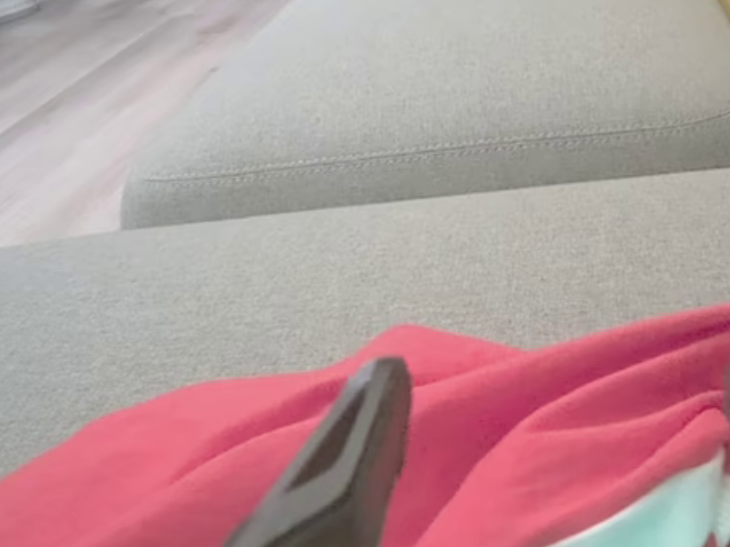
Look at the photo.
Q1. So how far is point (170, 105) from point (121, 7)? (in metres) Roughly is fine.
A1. Roughly 1.46 m.

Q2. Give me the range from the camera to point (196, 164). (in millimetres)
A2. About 698 mm from the camera.

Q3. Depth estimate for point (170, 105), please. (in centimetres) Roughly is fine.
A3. 208 cm.

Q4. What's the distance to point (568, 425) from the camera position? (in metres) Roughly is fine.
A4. 0.17 m from the camera.

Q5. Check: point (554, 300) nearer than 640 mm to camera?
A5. yes

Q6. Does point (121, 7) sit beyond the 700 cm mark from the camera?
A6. no

